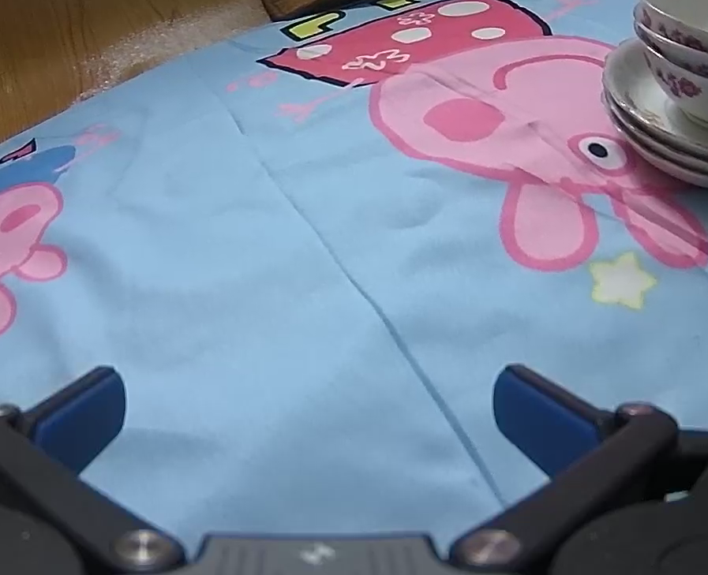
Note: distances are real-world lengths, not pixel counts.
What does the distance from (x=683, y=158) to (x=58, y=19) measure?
545mm

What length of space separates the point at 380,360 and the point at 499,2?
0.36 metres

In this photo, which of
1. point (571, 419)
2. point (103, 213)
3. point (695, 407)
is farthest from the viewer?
point (103, 213)

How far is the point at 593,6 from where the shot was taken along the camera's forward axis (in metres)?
0.40

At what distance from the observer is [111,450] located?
0.652ft

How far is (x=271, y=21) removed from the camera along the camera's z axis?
0.56 meters

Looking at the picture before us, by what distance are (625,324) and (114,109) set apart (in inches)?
16.03

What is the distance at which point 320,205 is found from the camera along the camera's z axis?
0.28 m

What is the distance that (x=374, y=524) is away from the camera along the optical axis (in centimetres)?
16.8

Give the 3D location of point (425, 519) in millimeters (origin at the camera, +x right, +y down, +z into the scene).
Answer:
(22, 70, 166)

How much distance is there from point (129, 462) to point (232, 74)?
1.078ft

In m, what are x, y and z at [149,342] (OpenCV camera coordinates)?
(-0.084, 0.024, 0.233)

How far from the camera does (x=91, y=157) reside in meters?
0.37

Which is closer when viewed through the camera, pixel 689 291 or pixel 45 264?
pixel 689 291

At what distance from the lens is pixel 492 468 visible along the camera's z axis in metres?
0.17

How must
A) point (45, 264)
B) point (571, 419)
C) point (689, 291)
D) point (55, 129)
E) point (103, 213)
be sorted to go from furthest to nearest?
point (55, 129)
point (103, 213)
point (45, 264)
point (689, 291)
point (571, 419)

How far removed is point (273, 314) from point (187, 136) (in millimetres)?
183

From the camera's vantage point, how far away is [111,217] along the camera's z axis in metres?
0.31

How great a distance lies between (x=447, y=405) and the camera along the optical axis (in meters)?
0.19

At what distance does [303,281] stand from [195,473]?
92 millimetres

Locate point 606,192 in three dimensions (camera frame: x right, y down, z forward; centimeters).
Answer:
(11.6, -4.1, 24.9)

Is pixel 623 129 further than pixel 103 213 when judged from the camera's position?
No
